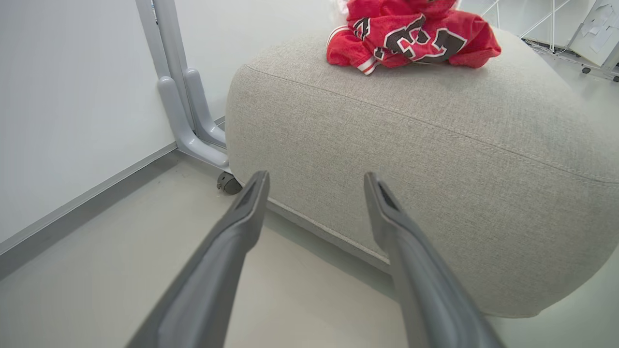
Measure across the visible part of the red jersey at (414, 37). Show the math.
Actual size ≈ 20.1 cm
Edge pixels: (329, 37), (495, 37)
Size in pixels = 495 - 329 = 166 px
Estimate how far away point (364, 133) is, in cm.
27.1
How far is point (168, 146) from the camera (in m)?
0.559
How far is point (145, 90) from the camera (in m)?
0.466
